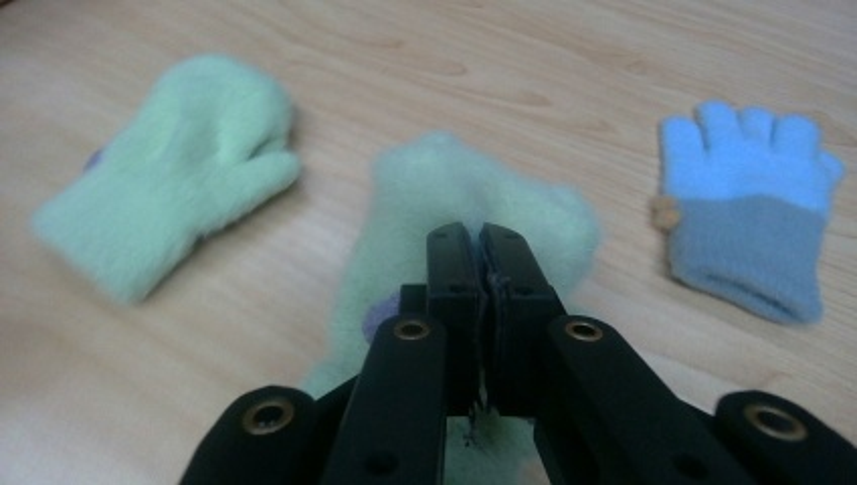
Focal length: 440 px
Suppose the lens faces north horizontally: is the glove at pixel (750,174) more to the east or west of the image centre?
east

Turning the image 90 degrees counterclockwise, in which half would the glove land, top or bottom?
top

After the wrist spins the camera 180 degrees about its viewing axis, where does the light green mitten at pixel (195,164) appear, right or left?
right

Which of the image's two halves, right or left, should you print if you want the light green mitten out of the print?
right

